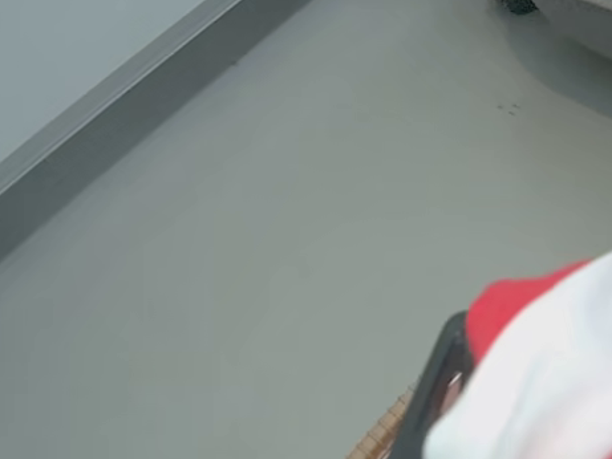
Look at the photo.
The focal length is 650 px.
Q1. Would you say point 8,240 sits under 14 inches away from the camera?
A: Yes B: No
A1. B

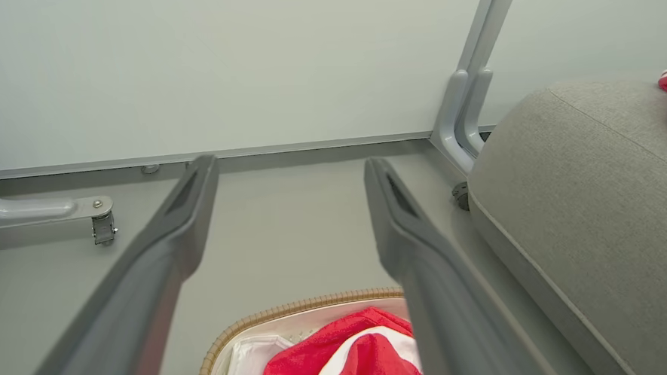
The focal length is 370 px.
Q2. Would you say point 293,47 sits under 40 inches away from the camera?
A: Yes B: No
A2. A

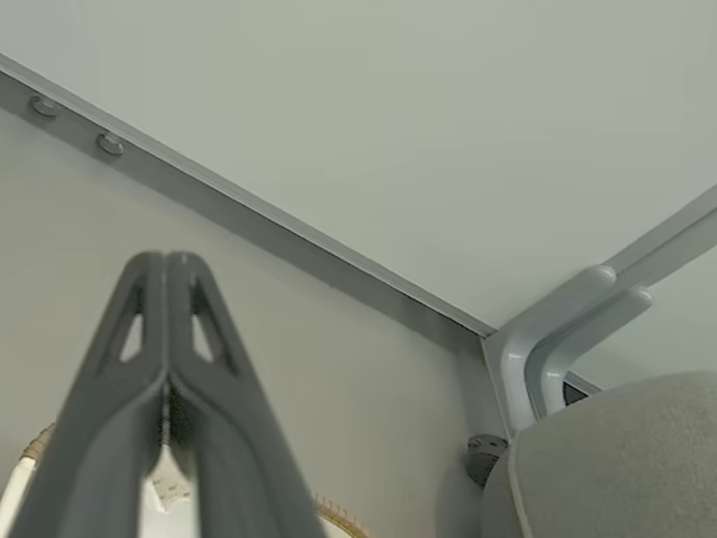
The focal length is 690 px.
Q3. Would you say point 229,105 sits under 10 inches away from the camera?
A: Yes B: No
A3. B

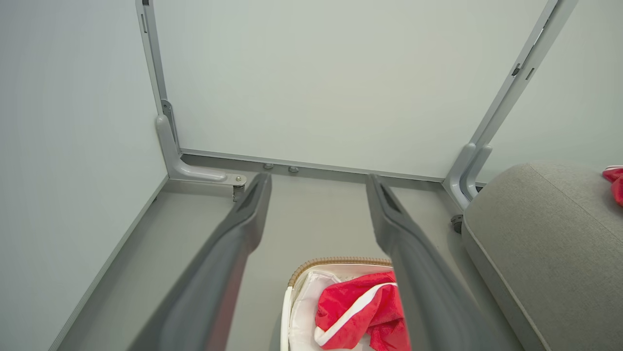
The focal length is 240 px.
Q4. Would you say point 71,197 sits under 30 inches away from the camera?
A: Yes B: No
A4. A

